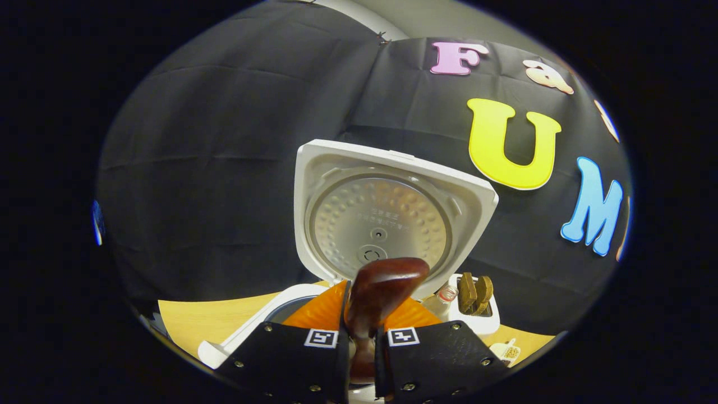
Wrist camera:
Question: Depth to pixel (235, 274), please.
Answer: 84.4 centimetres

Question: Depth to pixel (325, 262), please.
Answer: 24.0 centimetres

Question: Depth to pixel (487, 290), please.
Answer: 24.0 centimetres

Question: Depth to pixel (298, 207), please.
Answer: 21.2 centimetres

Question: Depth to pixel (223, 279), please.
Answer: 74.8 centimetres

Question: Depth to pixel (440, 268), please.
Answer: 20.3 centimetres

